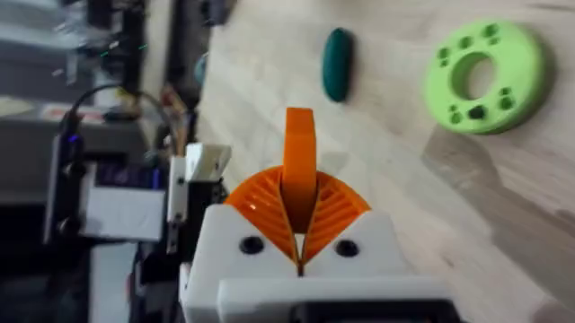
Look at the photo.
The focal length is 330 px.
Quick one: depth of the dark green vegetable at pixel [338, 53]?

~39.3 cm

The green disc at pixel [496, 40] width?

~8.5 cm

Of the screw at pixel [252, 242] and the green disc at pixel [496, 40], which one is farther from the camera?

the green disc

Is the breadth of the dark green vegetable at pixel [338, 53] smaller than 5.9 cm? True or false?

true

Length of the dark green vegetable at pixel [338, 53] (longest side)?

~8.4 cm

